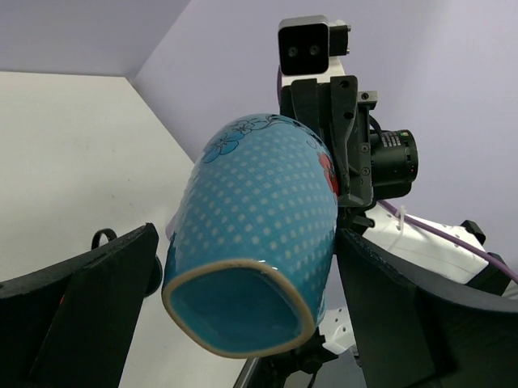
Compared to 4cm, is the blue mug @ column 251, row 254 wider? Yes.
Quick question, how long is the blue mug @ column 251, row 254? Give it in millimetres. 120mm.
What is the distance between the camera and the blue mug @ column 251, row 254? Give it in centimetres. 11.1cm.
